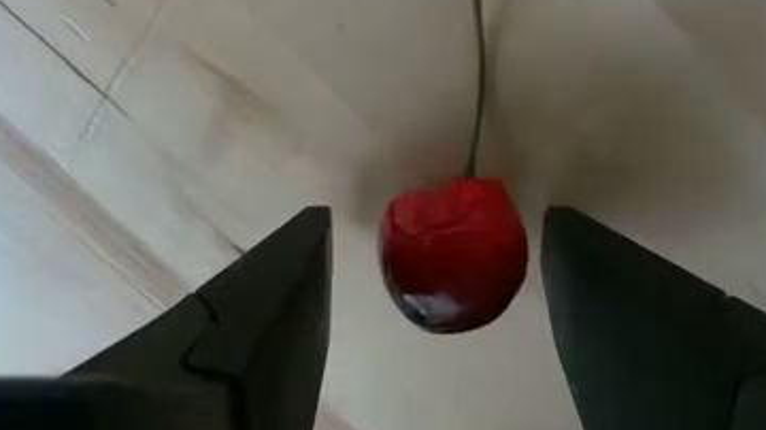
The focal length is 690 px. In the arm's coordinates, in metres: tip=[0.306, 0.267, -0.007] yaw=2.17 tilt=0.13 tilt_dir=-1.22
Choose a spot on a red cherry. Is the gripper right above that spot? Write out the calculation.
Red cherry: pixel (452, 233)
Going straight down, the gripper lands at: (451, 243)
Gap right in the picture ≈ 0.001 m
Gap up in the picture ≈ 0.007 m
Picture right, in the arm's axes = (cos(yaw), sin(yaw)) = (cos(2.17), sin(2.17)) = (-0.564, 0.826)
Picture up, in the arm's axes = (-sin(yaw), cos(yaw)) = (-0.826, -0.564)
Move = gap right × picture right + gap up × picture up = 0.001 × (-0.564, 0.826) + 0.007 × (-0.826, -0.564) = (-0.006, -0.003) m
Target = tip + move = (0.306, 0.267) + (-0.006, -0.003) = (0.300, 0.264) m
Length of the move = √((-0.006)² + (-0.003)²) = 0.007 m
Lined up (within 0.02 m)? 0.007 < 0.02, so yes
